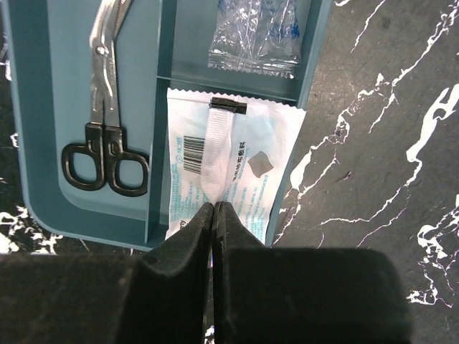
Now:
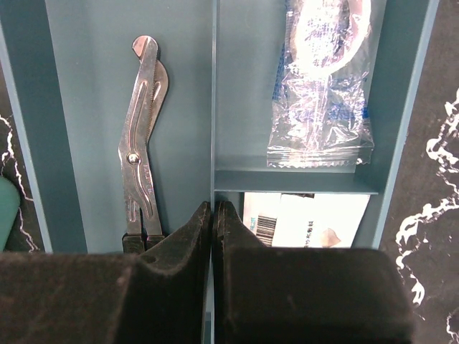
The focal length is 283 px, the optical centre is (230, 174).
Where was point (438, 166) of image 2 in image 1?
[423, 255]
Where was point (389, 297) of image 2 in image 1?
on the gripper
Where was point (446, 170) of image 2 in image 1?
[429, 263]
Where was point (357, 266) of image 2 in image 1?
on the gripper
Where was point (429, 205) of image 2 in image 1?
hidden
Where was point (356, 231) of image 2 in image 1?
hidden
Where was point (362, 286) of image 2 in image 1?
on the gripper
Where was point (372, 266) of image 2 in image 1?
on the gripper
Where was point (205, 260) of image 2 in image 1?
on the gripper
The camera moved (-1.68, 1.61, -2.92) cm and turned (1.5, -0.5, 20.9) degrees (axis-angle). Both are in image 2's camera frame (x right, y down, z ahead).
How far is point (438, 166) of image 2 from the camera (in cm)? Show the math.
In image 1: (423, 255)
Lens distortion: small
Without the rotation = (423, 255) rotated by (-1.5, 0.5, -20.9) degrees = (445, 188)
Disparity in y = 188 - 166 = 22 px
Pixels from centre = 188 - 174 = 14 px
Depth = (focal length * move down - pixels from centre * move ahead) / disparity = (283 * 1.61 - 14 * (-2.92)) / 22 = (455.63 - (-40.88)) / 22 = 496.51 / 22 = 22.6 cm
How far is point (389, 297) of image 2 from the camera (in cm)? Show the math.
In image 1: it moves with the camera, so can't triangulate
Estimated depth ≈ 3.0 cm
